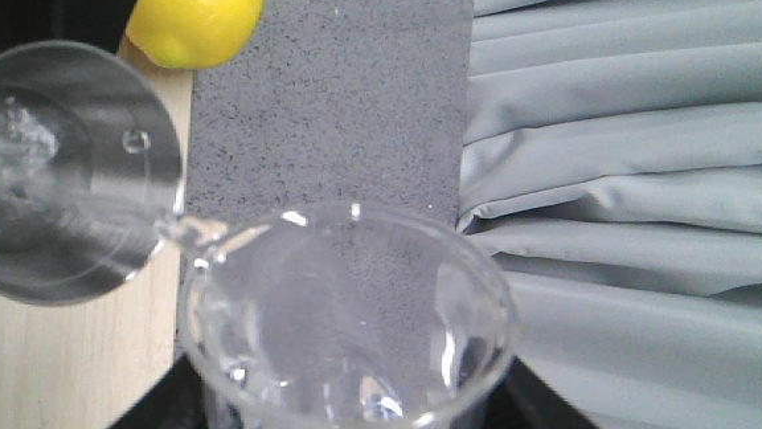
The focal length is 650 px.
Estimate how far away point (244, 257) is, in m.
0.110
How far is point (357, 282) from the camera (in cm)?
12.0
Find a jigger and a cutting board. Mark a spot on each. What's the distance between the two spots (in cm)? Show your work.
Jigger: pixel (52, 129), depth: about 12.8 cm
Cutting board: pixel (23, 383), depth: about 28.0 cm
Offset across the image: about 12.1 cm
Depth offset = 28.0 - 12.8 = 15.2 cm
Distance = sqrt(offset across the image^2 + depth offset^2) = sqrt(12.1^2 + 15.2^2) = 19.4 cm
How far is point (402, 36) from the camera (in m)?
0.519
